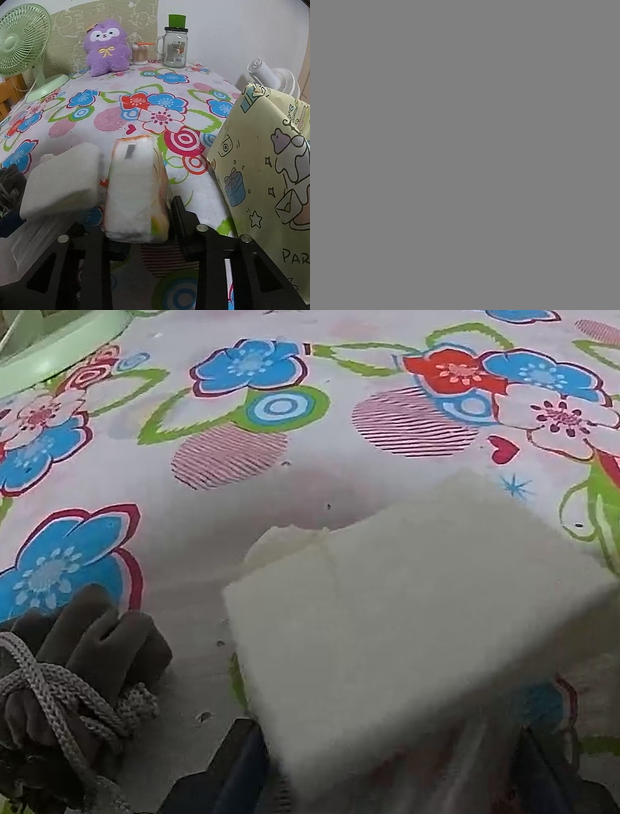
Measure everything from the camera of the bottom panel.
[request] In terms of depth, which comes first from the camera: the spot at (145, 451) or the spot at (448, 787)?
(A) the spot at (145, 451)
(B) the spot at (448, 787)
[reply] B
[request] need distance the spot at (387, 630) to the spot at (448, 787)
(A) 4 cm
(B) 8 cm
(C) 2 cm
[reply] A
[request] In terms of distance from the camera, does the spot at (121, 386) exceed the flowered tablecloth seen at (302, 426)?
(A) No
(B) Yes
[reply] B
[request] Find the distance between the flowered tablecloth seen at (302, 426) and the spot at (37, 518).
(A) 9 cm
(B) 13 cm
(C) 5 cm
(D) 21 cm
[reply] B
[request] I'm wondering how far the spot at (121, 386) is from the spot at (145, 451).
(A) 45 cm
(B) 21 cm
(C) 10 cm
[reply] C
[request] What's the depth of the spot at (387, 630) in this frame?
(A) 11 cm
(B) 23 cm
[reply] A
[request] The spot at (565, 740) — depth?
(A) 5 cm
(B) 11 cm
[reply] B
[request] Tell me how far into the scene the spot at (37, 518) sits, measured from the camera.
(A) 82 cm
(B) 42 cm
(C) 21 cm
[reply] C
